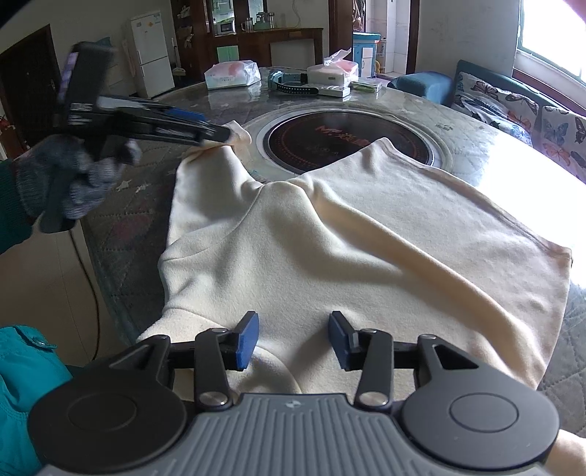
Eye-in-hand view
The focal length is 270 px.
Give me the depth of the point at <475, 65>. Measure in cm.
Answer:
120.4 cm
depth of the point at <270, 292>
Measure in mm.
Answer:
182 mm
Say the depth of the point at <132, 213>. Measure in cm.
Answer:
25.8 cm
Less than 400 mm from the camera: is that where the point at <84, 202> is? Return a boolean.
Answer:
true
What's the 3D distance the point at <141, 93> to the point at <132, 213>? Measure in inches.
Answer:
162.1 in
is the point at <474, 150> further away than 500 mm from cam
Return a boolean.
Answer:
false
